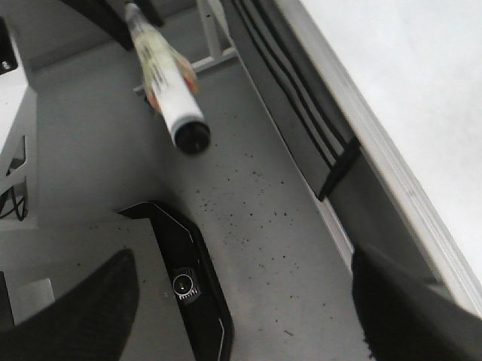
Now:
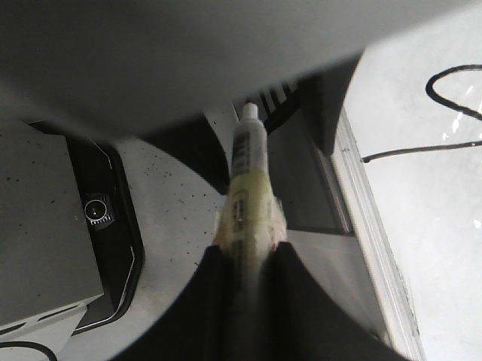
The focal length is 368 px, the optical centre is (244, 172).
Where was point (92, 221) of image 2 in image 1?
[180, 296]
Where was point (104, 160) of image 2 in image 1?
[185, 236]
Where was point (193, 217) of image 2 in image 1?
[276, 282]
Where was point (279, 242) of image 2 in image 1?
moved
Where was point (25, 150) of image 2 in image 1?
[117, 237]
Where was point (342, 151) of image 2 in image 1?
[408, 196]
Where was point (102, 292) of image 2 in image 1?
out of view
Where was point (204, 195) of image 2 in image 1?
[284, 256]
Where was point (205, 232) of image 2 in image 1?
[290, 296]
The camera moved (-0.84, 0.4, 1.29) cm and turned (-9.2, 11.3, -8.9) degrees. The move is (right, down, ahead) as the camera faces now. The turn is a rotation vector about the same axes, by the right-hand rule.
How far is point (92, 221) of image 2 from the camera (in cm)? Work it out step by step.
Same point in image 1: (180, 296)
Lens distortion: small
Corrected for the turn = (180, 296) rotated by (9.2, -11.3, 8.9) degrees = (91, 221)
Parallax in x = 91 - 92 = -1 px, too small to triangulate
Estimated depth ≈ 83.5 cm
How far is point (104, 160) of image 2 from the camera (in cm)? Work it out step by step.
Same point in image 1: (185, 236)
Lens distortion: small
Corrected for the turn = (185, 236) rotated by (9.2, -11.3, 8.9) degrees = (103, 162)
Parallax in y = 162 - 160 = 2 px, too small to triangulate
Estimated depth ≈ 94.2 cm
